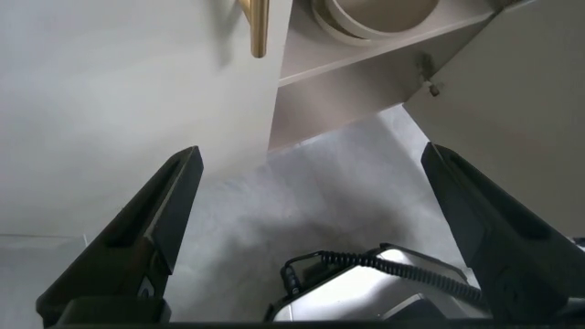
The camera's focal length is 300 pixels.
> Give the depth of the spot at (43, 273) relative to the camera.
20.3 in
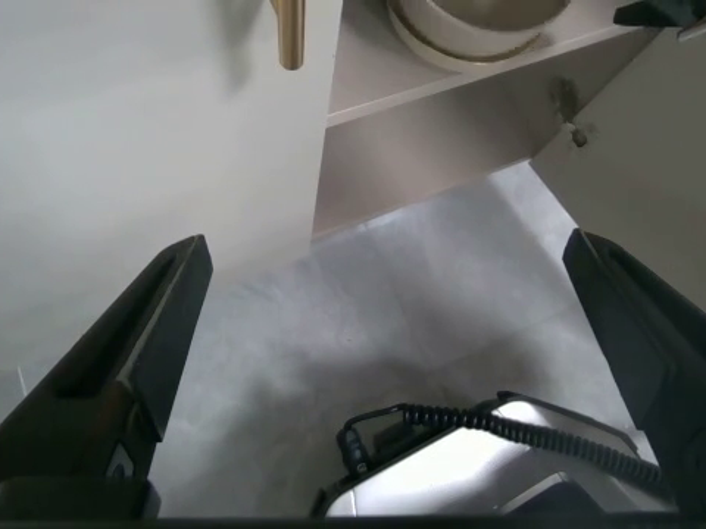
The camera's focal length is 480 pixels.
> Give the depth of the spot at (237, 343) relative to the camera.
27.7 in
